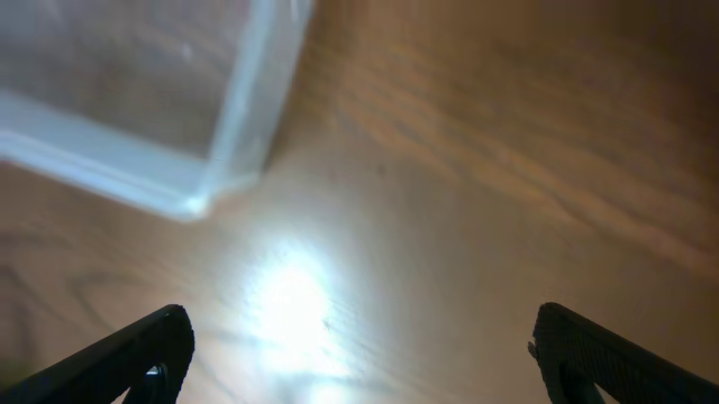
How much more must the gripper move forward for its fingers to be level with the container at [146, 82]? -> 235 millimetres
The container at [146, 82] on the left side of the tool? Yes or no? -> yes
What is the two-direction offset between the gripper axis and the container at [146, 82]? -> left: 172 millimetres; up: 36 millimetres
